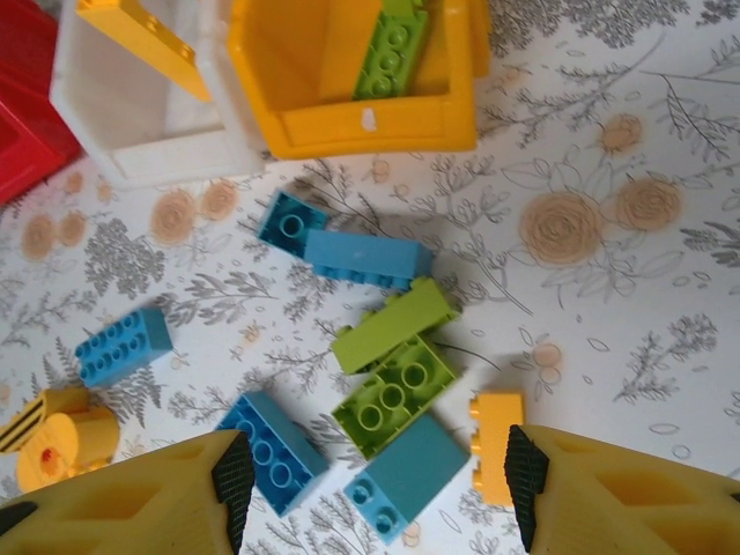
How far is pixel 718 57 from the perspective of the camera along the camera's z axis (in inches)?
8.53

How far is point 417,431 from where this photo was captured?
0.744 ft

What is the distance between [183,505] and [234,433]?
23mm

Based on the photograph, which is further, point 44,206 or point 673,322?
point 44,206

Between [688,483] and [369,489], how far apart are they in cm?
16.6

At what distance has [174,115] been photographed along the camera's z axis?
1.108ft

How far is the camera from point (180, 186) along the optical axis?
1.076 feet

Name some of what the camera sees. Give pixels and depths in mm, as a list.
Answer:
- long green brick (392,52): 264 mm
- orange-yellow bin (348,128): 241 mm
- square green brick (393,399): 234 mm

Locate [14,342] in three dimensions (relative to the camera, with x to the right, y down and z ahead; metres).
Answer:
(-0.298, 0.054, 0.370)

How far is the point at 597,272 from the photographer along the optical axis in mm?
223

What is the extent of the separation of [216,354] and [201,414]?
0.132 feet

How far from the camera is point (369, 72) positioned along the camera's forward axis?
272 mm

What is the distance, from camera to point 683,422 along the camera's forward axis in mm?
201

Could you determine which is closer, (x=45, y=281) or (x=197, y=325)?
(x=197, y=325)

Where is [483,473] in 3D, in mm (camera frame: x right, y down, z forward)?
(49, 87, 199)

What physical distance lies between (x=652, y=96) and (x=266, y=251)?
233 mm

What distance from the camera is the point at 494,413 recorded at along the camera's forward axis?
20.1 cm

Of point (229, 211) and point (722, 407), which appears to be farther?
point (229, 211)
